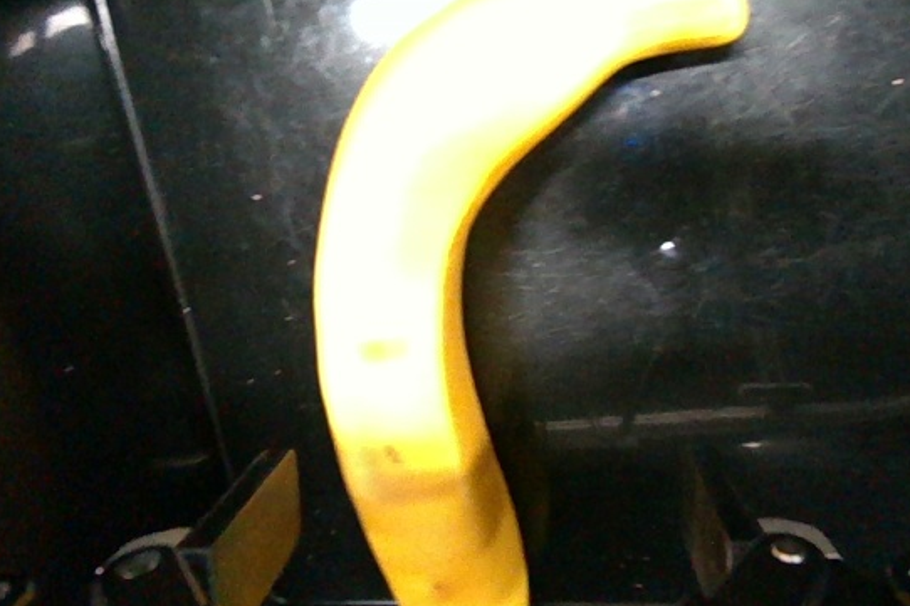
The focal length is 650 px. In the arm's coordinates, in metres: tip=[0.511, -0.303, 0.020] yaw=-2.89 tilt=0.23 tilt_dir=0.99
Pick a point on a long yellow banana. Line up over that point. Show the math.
Long yellow banana: at (489, 74)
Going straight down, the gripper lands at: (514, 406)
Error right in the image ≈ 0.002 m
Error up in the image ≈ 0.096 m
Image right, in the arm's axes = (cos(yaw), sin(yaw)) = (cos(-2.89), sin(-2.89)) = (-0.969, -0.249)
Image up, in the arm's axes = (-sin(yaw), cos(yaw)) = (0.249, -0.969)
Move = error right × image right + error up × image up = 0.002 × (-0.969, -0.249) + 0.096 × (0.249, -0.969) = (0.022, -0.094) m
New position = tip + move = (0.511, -0.303) + (0.022, -0.094) = (0.533, -0.397) m
Length of the move = √(0.022² + (-0.094)²) = 0.097 m
Lined up to begin with (within 0.02 m)? 0.097 ≥ 0.02, so no
